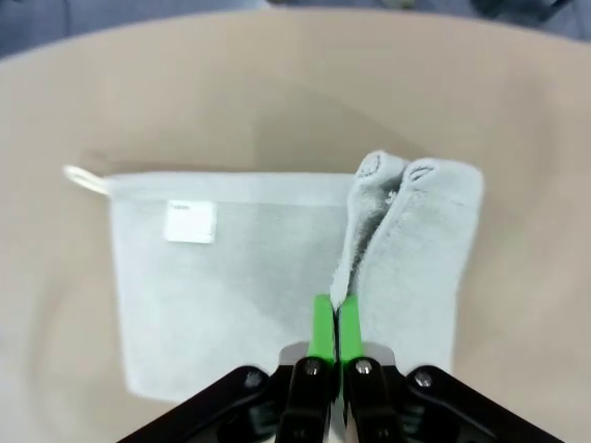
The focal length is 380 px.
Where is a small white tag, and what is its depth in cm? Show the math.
Location: (190, 221)
Edge pixels: (189, 242), (191, 201)
Size in pixels = sqrt((191 - 189)^2 + (242 - 201)^2) = 41 px
Actual size ≈ 2.7 cm
Distance = focal length * actual size / size in pixels = 380 * 2.7 / 41 = 25.0 cm
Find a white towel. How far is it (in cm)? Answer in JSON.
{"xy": [243, 270], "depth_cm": 24.5}
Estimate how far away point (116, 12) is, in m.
0.986
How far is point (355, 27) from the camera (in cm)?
22.0
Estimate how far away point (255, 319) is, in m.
0.253
